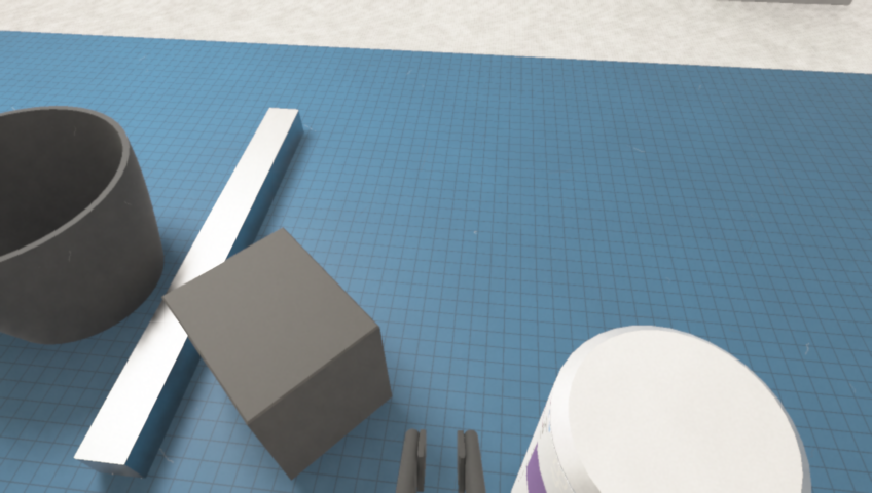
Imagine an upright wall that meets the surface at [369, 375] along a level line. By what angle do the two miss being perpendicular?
~90 degrees
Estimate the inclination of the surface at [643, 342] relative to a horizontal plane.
~0 degrees
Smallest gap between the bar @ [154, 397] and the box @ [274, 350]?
~12 millimetres
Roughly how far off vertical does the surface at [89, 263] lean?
~10 degrees
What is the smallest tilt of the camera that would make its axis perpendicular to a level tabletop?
~40 degrees
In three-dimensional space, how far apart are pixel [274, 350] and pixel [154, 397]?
~87 millimetres
